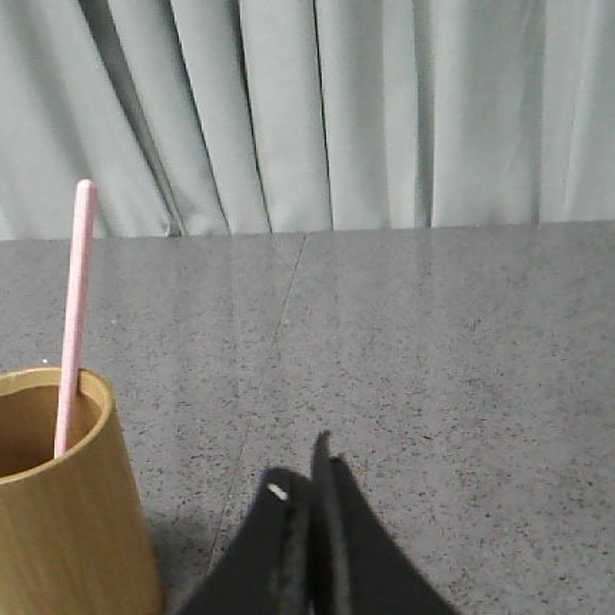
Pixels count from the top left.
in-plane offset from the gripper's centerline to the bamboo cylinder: 11 cm left, 11 cm down
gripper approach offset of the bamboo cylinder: 14 cm
